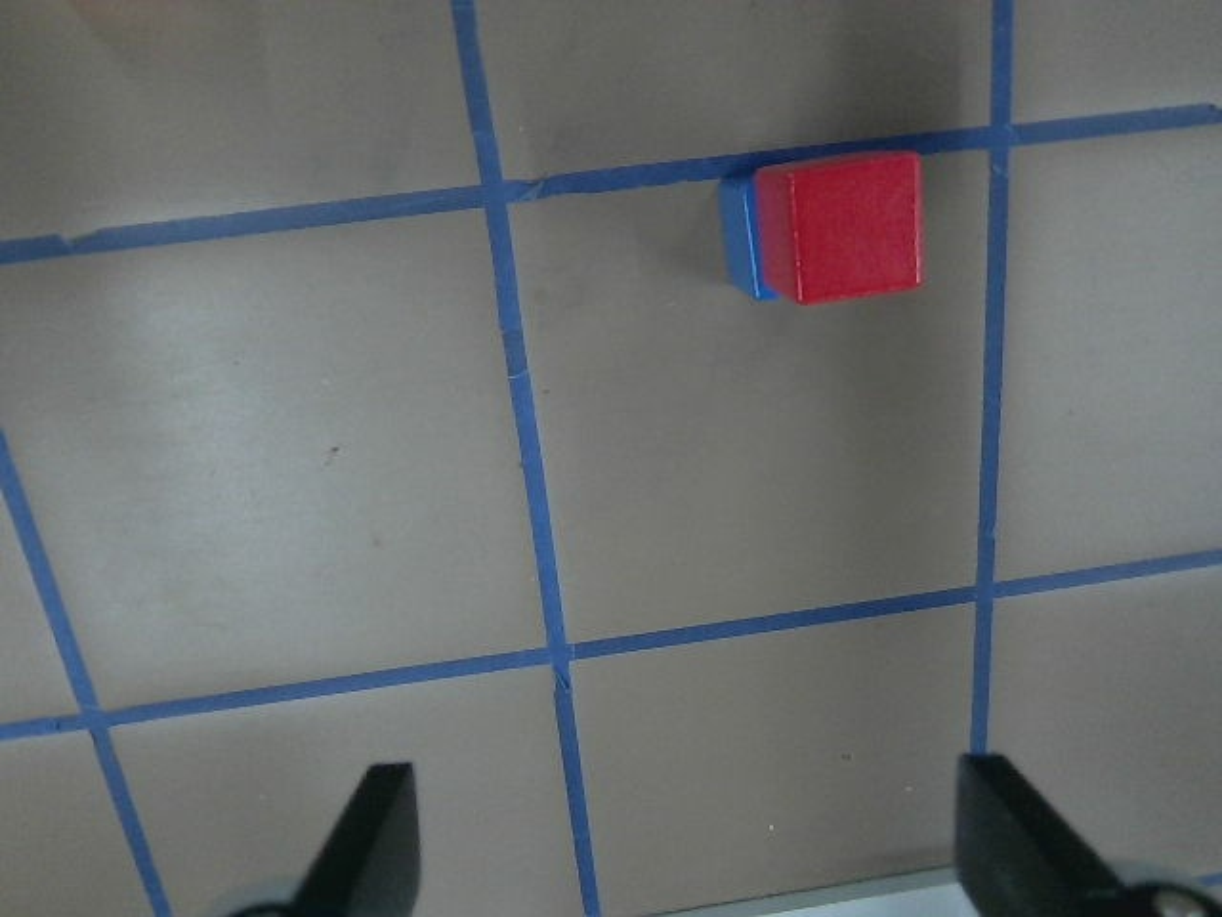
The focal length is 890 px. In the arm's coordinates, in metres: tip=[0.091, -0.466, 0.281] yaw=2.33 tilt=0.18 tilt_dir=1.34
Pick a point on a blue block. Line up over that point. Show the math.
Blue block: pixel (739, 228)
Spot straight below the gripper: (583, 430)
Error right in the image ≈ 0.069 m
Error up in the image ≈ 0.096 m
Image right, in the arm's axes = (cos(yaw), sin(yaw)) = (cos(2.33), sin(2.33)) = (-0.688, 0.725)
Image up, in the arm's axes = (-sin(yaw), cos(yaw)) = (-0.725, -0.688)
Move = error right · image right + error up · image up = 0.069 · (-0.688, 0.725) + 0.096 · (-0.725, -0.688) = (-0.117, -0.016) m
Goal = tip + move = (0.091, -0.466) + (-0.117, -0.016) = (-0.026, -0.482) m
Distance to move = √((-0.117)² + (-0.016)²) = 0.118 m
Lined up to begin with (within 0.02 m)? 0.118 ≥ 0.02, so no
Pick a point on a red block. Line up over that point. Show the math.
Red block: pixel (837, 218)
Spot straight below the gripper: (583, 430)
Error right in the image ≈ 0.091 m
Error up in the image ≈ 0.099 m
Image right, in the arm's axes = (cos(yaw), sin(yaw)) = (cos(2.33), sin(2.33)) = (-0.688, 0.725)
Image up, in the arm's axes = (-sin(yaw), cos(yaw)) = (-0.725, -0.688)
Move = error right · image right + error up · image up = 0.091 · (-0.688, 0.725) + 0.099 · (-0.725, -0.688) = (-0.134, -0.002) m
Goal = tip + move = (0.091, -0.466) + (-0.134, -0.002) = (-0.043, -0.468) m
Distance to move = √((-0.134)² + (-0.002)²) = 0.134 m
Lined up to begin with (within 0.02 m)? 0.134 ≥ 0.02, so no
